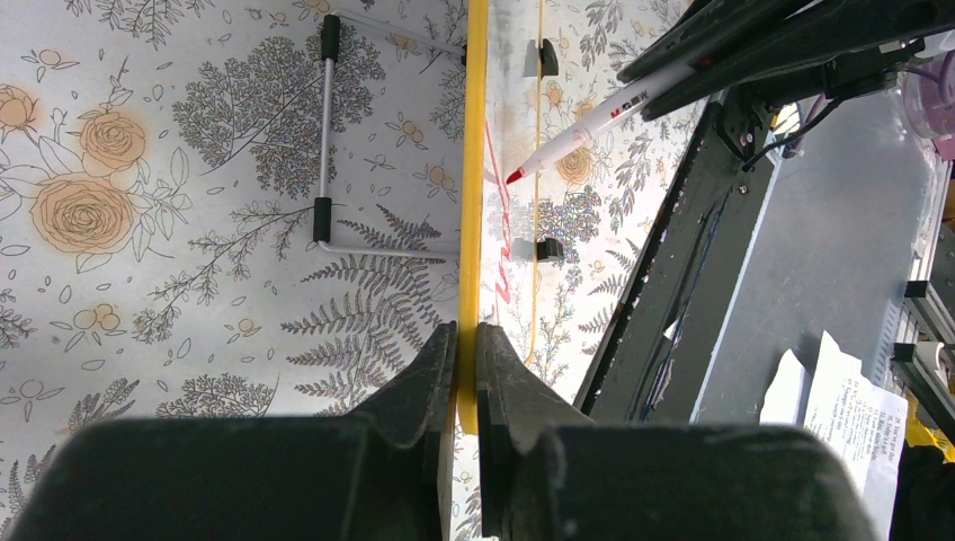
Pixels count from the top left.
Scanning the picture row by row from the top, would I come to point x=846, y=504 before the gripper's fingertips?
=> No.
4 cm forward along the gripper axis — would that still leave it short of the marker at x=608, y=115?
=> Yes
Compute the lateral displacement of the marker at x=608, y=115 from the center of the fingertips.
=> 0.049 m right.
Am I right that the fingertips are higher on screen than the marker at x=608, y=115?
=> No.
